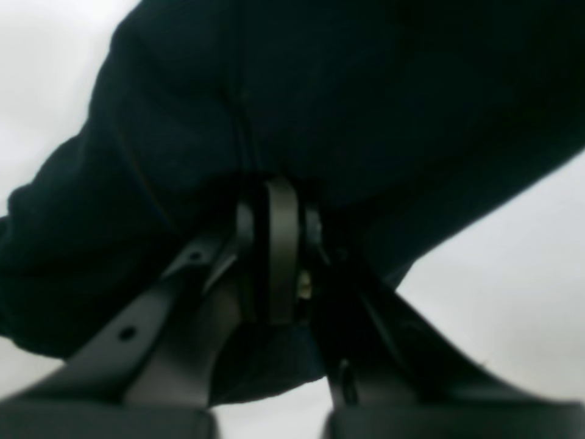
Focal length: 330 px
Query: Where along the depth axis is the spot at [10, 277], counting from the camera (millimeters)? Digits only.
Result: 107
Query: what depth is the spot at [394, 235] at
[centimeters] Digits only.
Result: 10.9
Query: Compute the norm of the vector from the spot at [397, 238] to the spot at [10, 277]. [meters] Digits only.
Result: 0.131
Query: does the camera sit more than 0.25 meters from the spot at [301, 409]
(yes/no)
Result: No.
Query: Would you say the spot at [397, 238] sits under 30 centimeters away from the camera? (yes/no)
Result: Yes.
